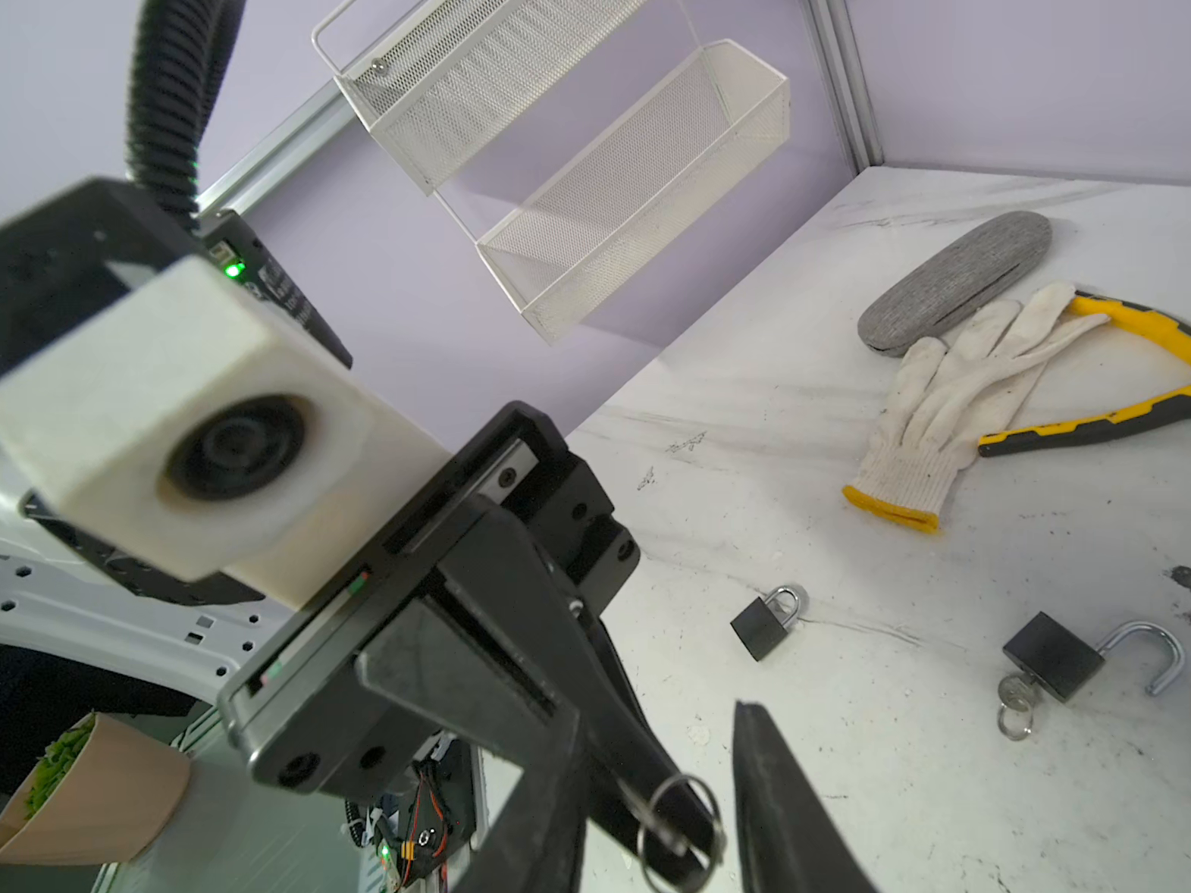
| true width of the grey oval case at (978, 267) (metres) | 0.056 |
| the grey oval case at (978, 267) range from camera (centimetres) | 41.0 |
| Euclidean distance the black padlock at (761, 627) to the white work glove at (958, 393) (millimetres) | 209 |
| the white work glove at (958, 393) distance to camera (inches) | 14.3 |
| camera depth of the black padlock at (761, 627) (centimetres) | 35.2 |
